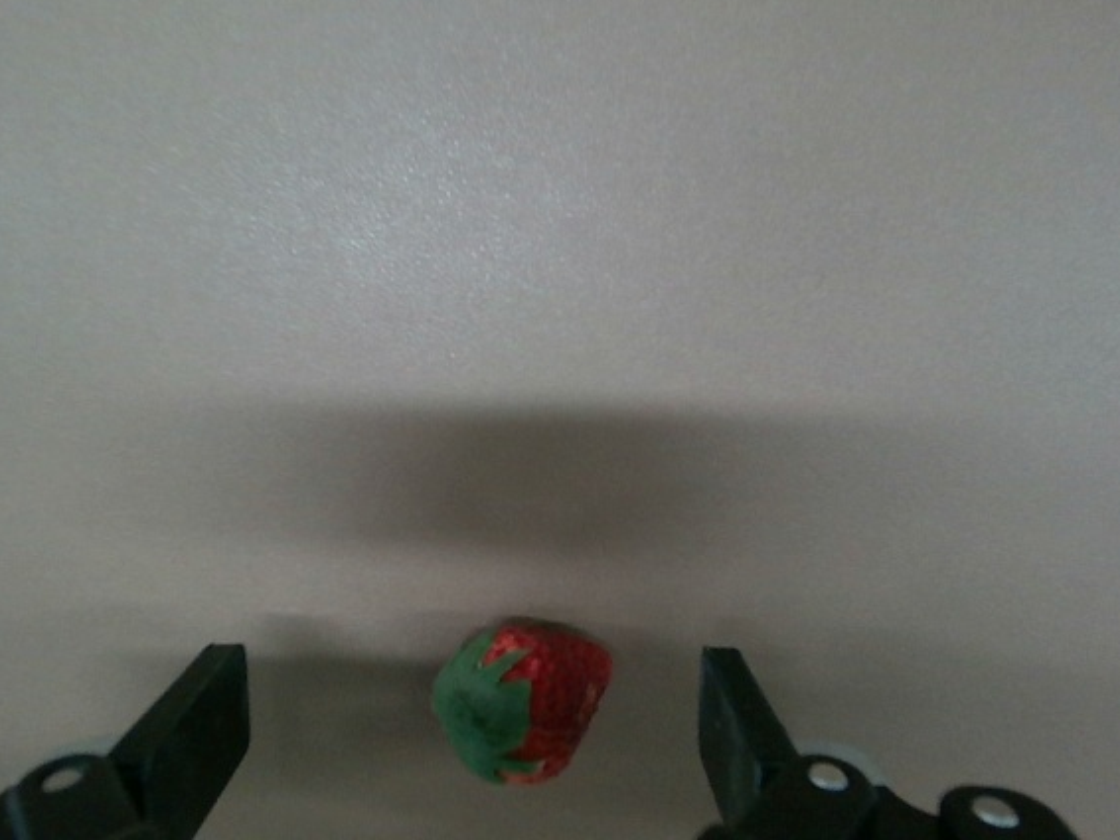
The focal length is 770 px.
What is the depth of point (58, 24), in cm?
15.5
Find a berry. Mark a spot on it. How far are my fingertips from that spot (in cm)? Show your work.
Where the fingertips would meet: pixel (475, 663), depth ≈ 16.4 cm
Berry: pixel (522, 702), depth ≈ 14.5 cm
Ahead = object depth - fingertip depth = 14.5 - 16.4 = -1.9 cm
Right of the fingertips ≈ 1.0 cm
Down from the fingertips ≈ 0.0 cm
Total distance = √(ahead² + right² + down²) = √((-1.9)² + 1.0² + 0.0²) = 2.1 cm
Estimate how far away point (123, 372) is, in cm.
16.0
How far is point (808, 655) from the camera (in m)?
0.17
